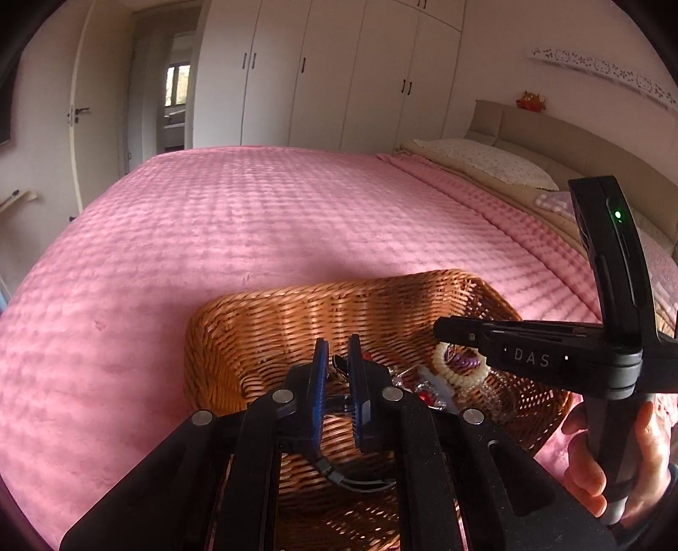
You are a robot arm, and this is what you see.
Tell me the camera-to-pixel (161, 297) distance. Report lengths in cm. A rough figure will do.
24 centimetres
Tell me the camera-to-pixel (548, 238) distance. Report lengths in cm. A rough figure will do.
61 centimetres
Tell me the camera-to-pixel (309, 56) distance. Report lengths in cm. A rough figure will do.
132 centimetres
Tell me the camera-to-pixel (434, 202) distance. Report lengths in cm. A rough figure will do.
72 centimetres
